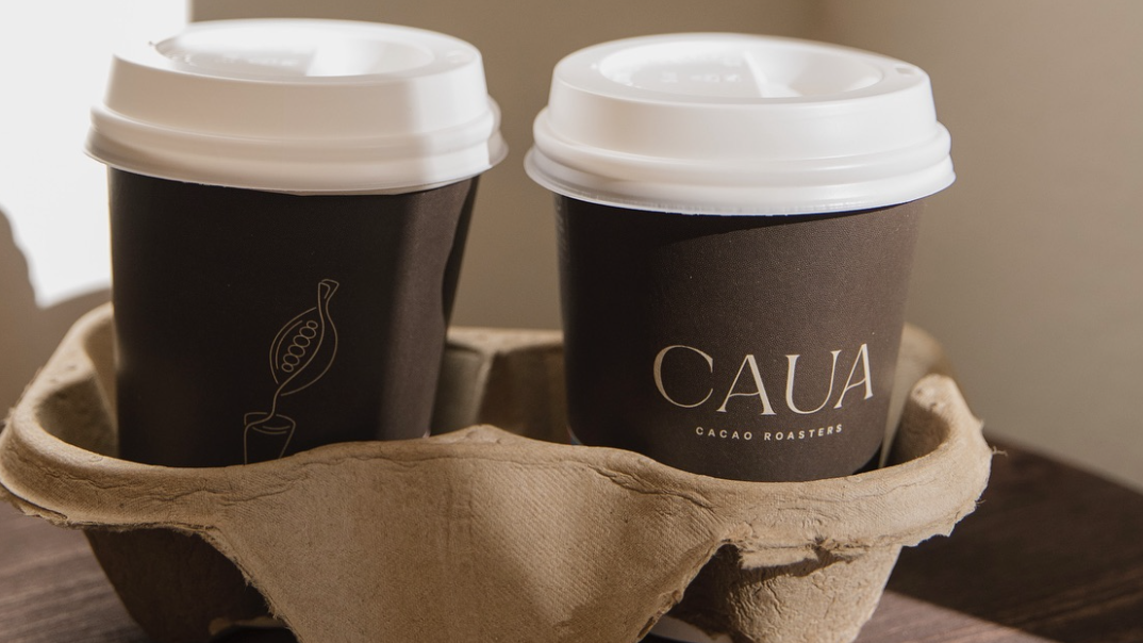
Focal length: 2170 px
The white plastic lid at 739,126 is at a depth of 45.2 cm.
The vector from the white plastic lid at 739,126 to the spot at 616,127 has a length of 2.7 cm.
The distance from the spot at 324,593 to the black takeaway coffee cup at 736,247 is 11.3 cm.
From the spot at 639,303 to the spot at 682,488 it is 4.0 cm.
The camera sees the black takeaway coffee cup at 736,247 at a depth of 45.2 cm.
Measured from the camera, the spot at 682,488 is 45.3 cm away.
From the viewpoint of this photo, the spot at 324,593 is 45.4 cm away.
